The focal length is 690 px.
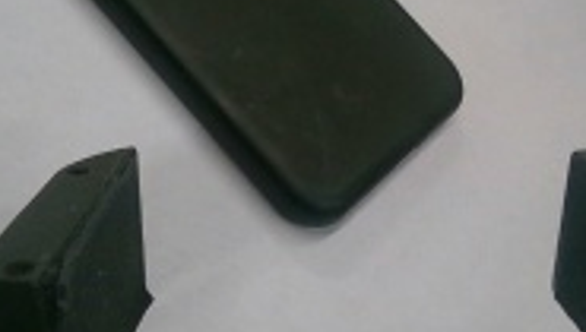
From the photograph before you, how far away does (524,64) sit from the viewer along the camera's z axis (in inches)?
9.42

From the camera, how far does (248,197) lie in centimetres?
17.1

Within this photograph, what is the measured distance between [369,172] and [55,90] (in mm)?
80

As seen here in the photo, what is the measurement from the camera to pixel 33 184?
5.93 inches

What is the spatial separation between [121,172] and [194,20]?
90 mm

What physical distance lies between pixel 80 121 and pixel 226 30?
4.4cm

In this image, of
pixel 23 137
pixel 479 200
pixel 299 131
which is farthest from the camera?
pixel 479 200

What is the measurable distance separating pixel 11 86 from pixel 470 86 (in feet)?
0.454

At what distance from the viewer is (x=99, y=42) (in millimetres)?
173

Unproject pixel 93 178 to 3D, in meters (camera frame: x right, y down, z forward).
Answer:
(-0.026, 0.002, 0.090)

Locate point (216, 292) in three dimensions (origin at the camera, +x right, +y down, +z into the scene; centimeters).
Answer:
(-1.8, 2.9, 15.7)

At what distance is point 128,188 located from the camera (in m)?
0.096

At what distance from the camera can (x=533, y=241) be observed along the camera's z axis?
20.6 centimetres

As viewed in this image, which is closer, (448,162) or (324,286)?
(324,286)

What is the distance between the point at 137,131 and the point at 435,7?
11.6cm

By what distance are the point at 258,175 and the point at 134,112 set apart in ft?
0.111

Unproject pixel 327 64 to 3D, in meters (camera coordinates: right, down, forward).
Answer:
(0.009, -0.027, 0.188)

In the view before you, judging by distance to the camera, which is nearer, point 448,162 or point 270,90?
point 270,90

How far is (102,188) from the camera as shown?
8.7 centimetres

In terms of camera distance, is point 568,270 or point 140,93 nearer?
point 568,270

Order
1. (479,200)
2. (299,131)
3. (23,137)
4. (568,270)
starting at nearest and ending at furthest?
(568,270) → (23,137) → (299,131) → (479,200)

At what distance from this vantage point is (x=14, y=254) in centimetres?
7.1

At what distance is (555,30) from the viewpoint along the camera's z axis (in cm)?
25.5
